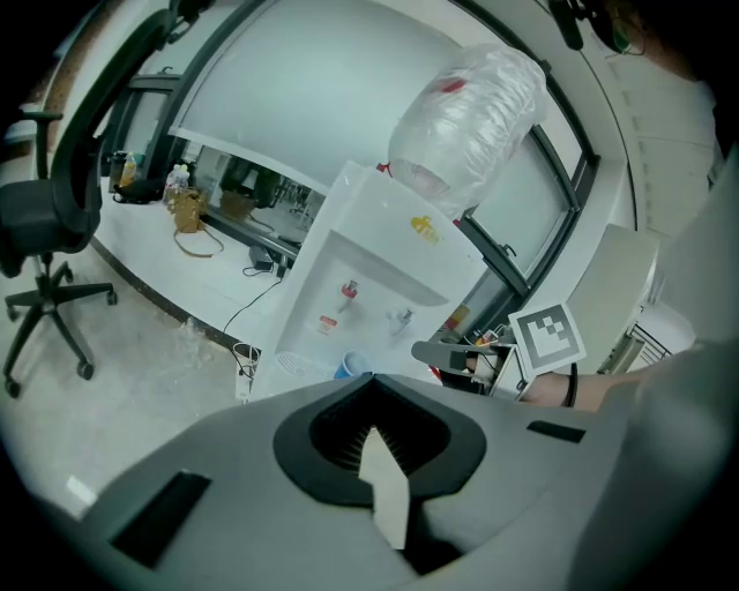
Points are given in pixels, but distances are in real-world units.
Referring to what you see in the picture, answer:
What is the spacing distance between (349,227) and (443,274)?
0.17 m

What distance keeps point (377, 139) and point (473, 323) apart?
60.24 inches

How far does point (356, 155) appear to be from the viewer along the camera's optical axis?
0.69 meters

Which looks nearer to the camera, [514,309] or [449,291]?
[449,291]

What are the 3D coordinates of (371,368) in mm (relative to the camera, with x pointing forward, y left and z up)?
(401, -3, -184)

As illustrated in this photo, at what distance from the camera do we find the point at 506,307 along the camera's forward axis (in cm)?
118.8

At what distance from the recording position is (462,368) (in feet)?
0.59

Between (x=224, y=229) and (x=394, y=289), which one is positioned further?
(x=224, y=229)

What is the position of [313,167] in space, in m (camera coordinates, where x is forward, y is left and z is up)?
(0.700, 0.266, 0.590)

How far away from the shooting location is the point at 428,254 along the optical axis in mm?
265

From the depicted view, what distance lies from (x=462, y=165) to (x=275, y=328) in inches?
17.81

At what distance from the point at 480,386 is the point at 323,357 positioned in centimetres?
32.0

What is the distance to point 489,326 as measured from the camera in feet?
4.17

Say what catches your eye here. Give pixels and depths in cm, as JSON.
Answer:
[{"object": "blue cup", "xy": [353, 365], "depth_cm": 36.1}]

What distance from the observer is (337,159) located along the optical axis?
69.2 cm

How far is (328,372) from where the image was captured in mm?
380

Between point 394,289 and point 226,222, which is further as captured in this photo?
point 226,222

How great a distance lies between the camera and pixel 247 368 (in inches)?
25.24
